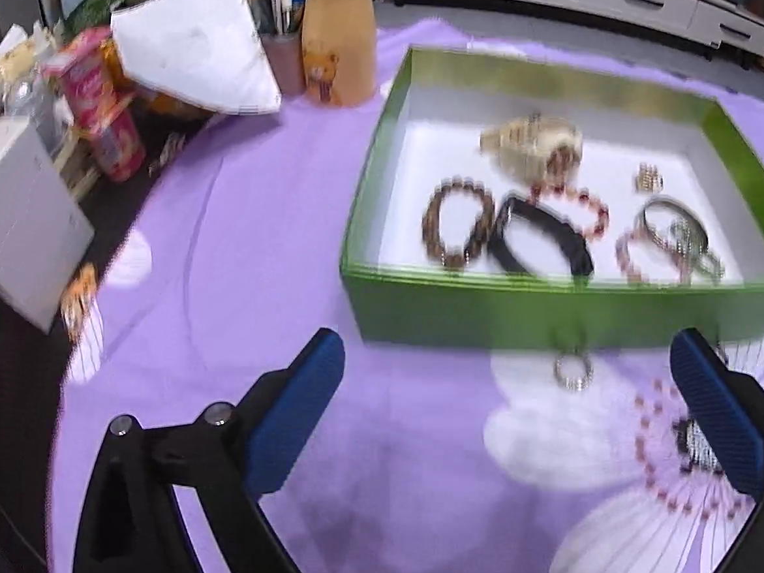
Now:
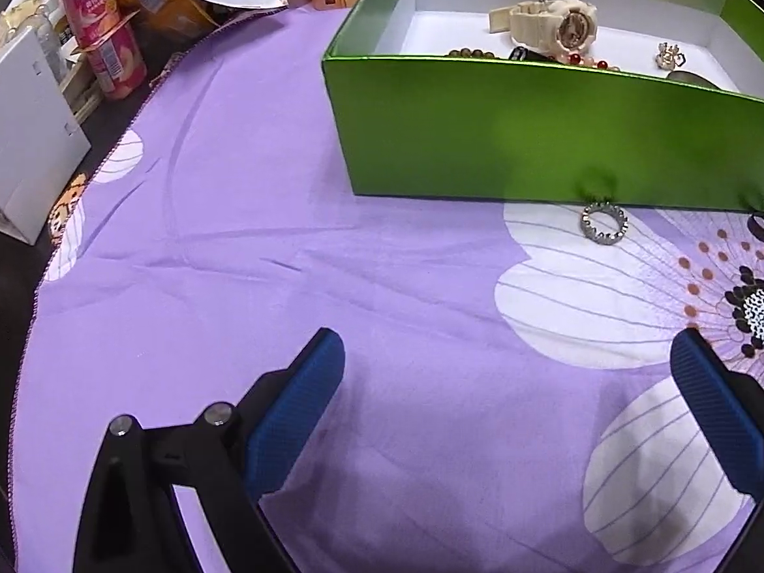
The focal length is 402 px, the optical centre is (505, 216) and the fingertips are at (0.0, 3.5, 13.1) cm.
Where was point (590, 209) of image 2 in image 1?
[562, 359]
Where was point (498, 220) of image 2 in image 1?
[485, 371]
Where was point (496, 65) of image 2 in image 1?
[490, 287]
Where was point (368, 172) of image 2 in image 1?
[375, 332]
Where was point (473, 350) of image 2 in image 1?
[462, 472]
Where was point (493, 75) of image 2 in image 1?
[487, 291]
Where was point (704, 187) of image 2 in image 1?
[665, 325]
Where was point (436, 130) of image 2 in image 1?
[436, 316]
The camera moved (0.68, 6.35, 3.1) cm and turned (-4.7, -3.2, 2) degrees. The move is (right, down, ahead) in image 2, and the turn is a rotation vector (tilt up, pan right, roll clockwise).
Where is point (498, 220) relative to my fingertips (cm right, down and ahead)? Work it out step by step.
Match in image 1: (485, 371)
Lens distortion: too large to triangulate
Depth by eye ≈ 17.8 cm
Right of the camera = (x − centre x) × depth ÷ focal length = (498 − 505) × 17.8 ÷ 402 = -0.3 cm
Down from the camera = (y − centre y) × depth ÷ focal length = (220 − 216) × 17.8 ÷ 402 = 0.2 cm
Offset = (right, down, depth) − fingertips = (-0.3, 0.2, 17.8) − (0.0, 3.5, 13.1) = (-0.3, -3.3, 4.7) cm
Between the fingers? no
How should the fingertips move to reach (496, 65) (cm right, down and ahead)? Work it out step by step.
Match in image 1: (490, 287)
Lens distortion: small
With the camera's turn undone = (490, 287) rotated by (4.7, 3.2, -2) degrees = (514, 253)
Shift in y = 253 − 65 = 188 px
Pixels from centre = 253 − 216 = 37 px
Depth = (focal length × move down − pixels from centre × move ahead) ÷ shift = (402 × 6.35 − 37 × 3.1) ÷ 188 = (2552.7 − 114.7) ÷ 188 = 2438 ÷ 188 = 13.0 cm
Right of the camera ≈ -0.3 cm
Down from the camera ≈ -5.1 cm
Offset = (right, down, depth) − fingertips = (-0.3, -5.1, 13.0) − (0.0, 3.5, 13.1) = (-0.3, -8.6, -0.1) cm
Between the fingers? no
